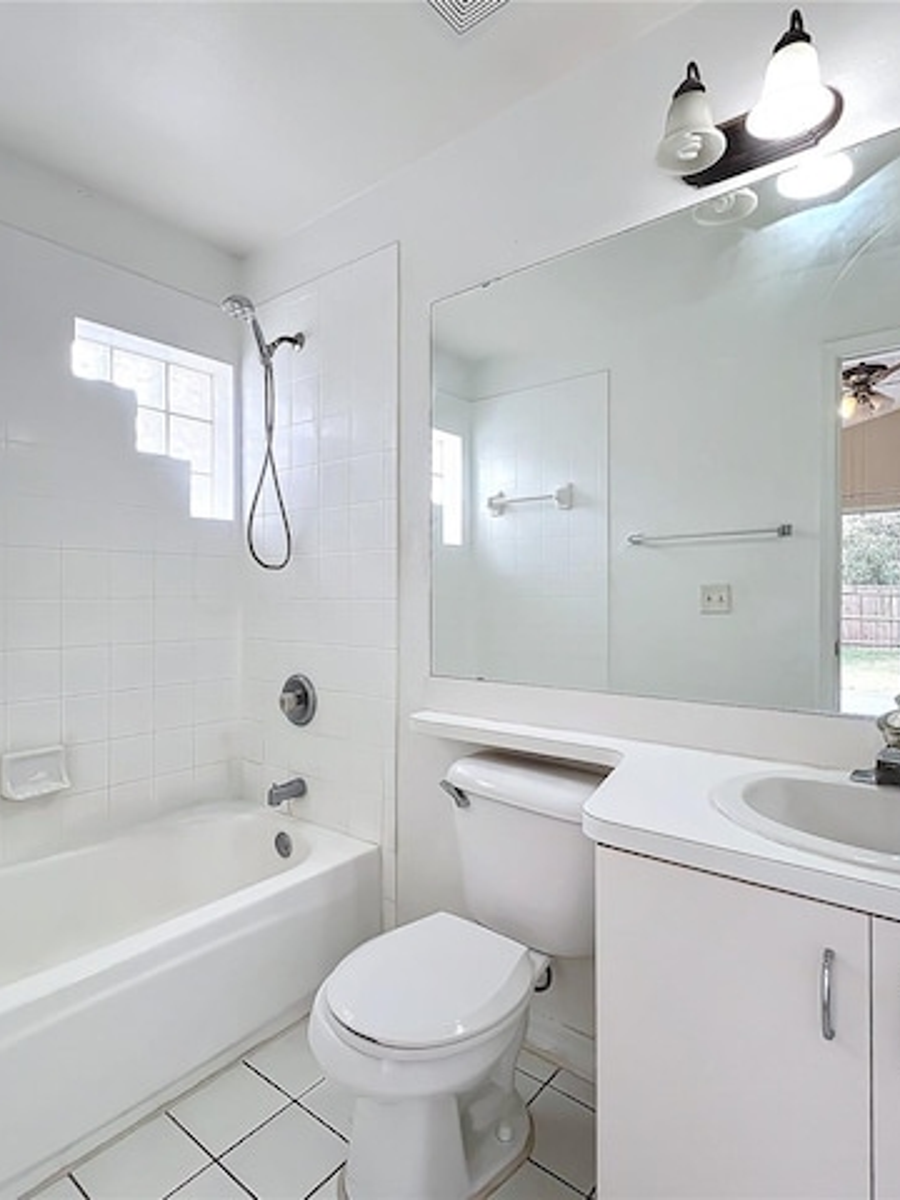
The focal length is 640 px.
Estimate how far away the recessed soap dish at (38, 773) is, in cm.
192.2
